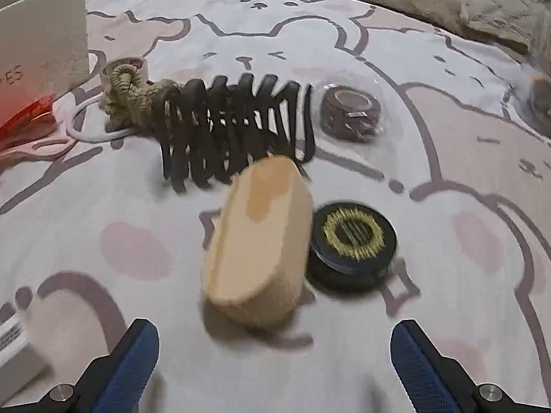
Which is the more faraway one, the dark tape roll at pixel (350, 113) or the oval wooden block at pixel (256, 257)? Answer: dark tape roll
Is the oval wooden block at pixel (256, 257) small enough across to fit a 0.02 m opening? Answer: No
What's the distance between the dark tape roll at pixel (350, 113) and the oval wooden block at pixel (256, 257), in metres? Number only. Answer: 0.147
